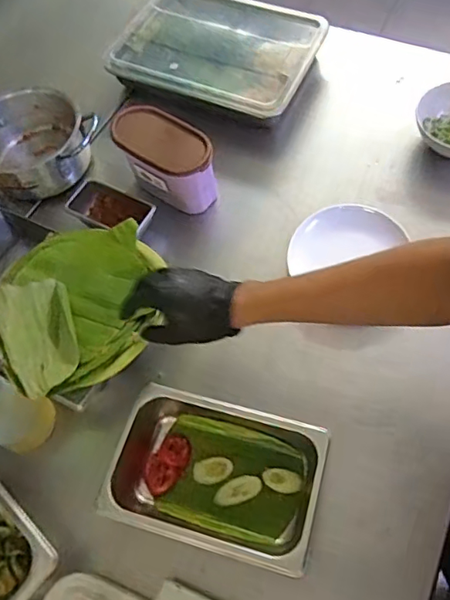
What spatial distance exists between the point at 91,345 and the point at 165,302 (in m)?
0.17

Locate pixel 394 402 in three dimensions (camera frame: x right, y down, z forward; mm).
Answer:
(235, 139, 713)

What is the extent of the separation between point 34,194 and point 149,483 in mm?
526

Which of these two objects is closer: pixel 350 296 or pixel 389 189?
pixel 350 296

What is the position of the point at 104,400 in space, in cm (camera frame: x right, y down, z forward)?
(-17.5, 14.4, 80.9)

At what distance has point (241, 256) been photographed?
0.93 m

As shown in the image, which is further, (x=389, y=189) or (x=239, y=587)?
(x=389, y=189)

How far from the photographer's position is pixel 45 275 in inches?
30.55

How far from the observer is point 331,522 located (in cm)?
65.6

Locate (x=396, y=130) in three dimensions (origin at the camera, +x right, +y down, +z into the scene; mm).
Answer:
(330, -327, 936)

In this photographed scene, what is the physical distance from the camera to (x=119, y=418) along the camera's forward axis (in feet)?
2.68

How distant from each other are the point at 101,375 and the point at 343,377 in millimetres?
332

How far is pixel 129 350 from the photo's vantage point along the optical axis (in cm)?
70.5

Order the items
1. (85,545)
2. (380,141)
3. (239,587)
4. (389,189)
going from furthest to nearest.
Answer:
(380,141)
(389,189)
(85,545)
(239,587)

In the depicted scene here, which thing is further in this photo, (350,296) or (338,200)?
(338,200)

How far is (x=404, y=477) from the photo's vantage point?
0.67m

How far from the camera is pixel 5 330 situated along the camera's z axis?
71.7 centimetres

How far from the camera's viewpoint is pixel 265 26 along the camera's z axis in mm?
988

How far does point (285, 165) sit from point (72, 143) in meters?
0.38

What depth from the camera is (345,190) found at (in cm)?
87.3

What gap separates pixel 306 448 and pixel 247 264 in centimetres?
35.8

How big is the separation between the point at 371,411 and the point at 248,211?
15.60 inches

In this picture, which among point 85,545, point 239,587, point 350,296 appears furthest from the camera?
point 85,545
